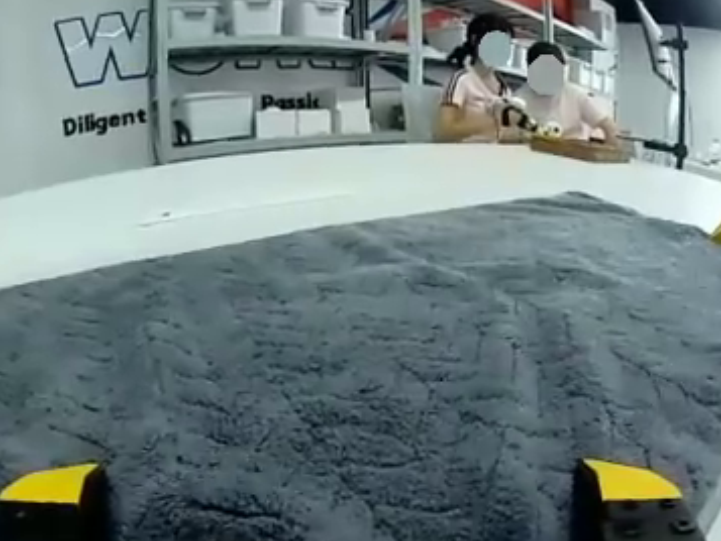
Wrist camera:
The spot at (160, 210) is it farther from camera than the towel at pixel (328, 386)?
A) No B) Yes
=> B)
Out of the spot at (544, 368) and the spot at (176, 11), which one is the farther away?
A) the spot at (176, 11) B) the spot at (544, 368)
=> A)
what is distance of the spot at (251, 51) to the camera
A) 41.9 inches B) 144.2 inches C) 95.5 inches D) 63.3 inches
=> C)
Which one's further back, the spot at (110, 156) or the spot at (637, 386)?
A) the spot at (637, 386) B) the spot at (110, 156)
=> B)
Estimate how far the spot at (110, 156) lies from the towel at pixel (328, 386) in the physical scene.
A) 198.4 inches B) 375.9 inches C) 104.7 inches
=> C)
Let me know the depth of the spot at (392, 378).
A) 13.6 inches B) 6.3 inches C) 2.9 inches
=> B)
